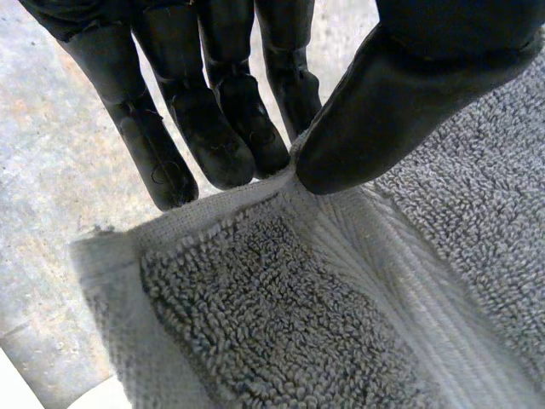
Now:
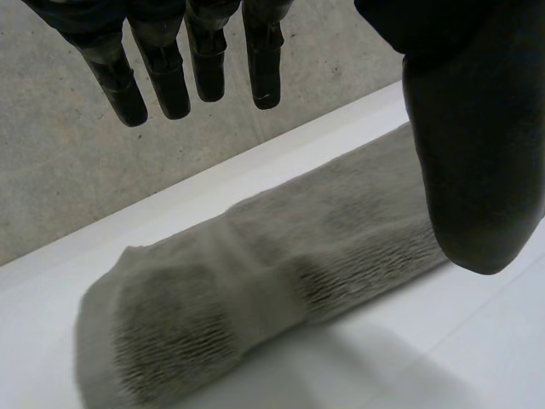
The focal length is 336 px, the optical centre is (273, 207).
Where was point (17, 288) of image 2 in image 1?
out of view
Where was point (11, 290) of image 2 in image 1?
out of view
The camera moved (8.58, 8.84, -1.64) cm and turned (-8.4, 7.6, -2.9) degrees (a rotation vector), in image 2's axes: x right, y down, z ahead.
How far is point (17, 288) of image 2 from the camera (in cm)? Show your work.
Same point in image 1: out of view, so can't triangulate
Depth ≈ 44.3 cm
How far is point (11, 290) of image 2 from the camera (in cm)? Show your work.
Same point in image 1: out of view, so can't triangulate
Depth ≈ 44.3 cm
